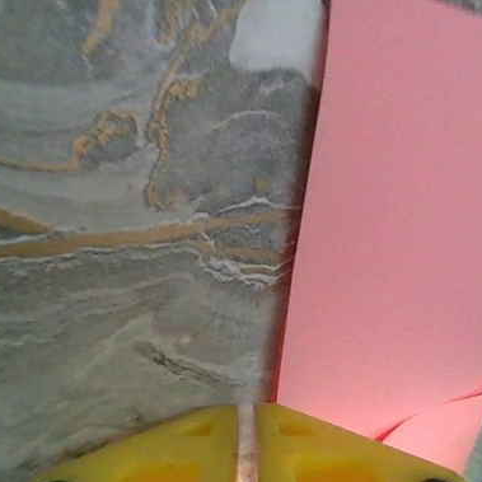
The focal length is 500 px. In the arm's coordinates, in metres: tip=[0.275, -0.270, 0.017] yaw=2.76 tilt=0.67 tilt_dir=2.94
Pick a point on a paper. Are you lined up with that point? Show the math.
Paper: at (449, 116)
Going straight down, the gripper lands at: (232, 421)
Error right in the image ~ 0.058 m
Error up in the image ~ 0.054 m
Image right, in the arm's axes = (cos(yaw), sin(yaw)) = (cos(2.76), sin(2.76)) = (-0.928, 0.372)
Image up, in the arm's axes = (-sin(yaw), cos(yaw)) = (-0.372, -0.928)
Move = error right * image right + error up * image up = 0.058 * (-0.928, 0.372) + 0.054 * (-0.372, -0.928) = (-0.074, -0.029) m
Target = tip + move = (0.275, -0.270) + (-0.074, -0.029) = (0.201, -0.299) m
Distance to move = sqrt((-0.074)**2 + (-0.029)**2) = 0.079 m
Lined up (within 0.02 m)? 0.079 >= 0.02, so no
